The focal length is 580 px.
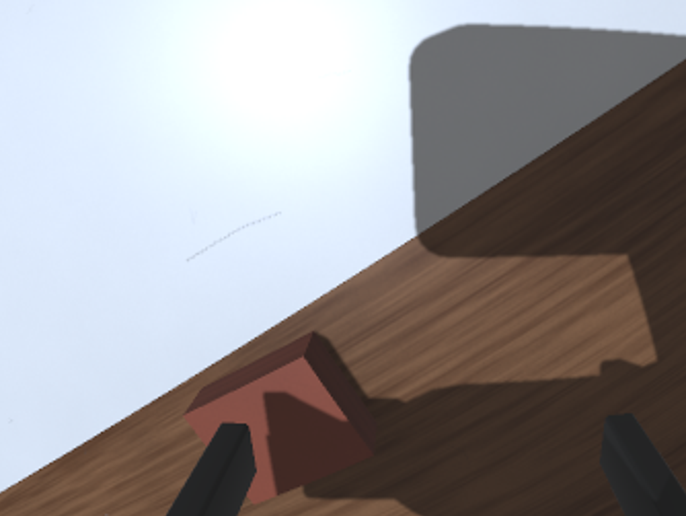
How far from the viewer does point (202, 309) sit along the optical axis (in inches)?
5.20

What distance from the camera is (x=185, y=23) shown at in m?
0.115

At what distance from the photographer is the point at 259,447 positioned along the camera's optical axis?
0.124 meters

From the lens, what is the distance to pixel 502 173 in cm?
11.6

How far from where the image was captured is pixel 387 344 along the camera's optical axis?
5.07 inches

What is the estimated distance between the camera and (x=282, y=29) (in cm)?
11.3

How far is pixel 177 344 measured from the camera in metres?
0.136

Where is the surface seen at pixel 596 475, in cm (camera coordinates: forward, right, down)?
(13.3, 6.3, 5.8)

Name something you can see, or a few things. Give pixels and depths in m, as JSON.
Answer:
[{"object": "block", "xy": [290, 416], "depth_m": 0.121}]

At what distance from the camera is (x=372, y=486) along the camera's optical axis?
14.0cm
